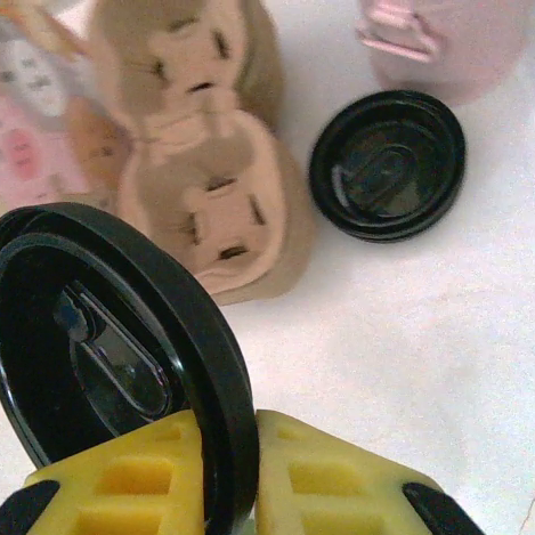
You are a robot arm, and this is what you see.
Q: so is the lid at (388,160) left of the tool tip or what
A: Nope
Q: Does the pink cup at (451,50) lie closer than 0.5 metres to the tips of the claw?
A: Yep
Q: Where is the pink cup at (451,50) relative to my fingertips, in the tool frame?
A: Right: 11.2 centimetres, up: 7.2 centimetres, forward: 18.6 centimetres
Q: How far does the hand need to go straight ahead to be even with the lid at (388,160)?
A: 21.3 centimetres
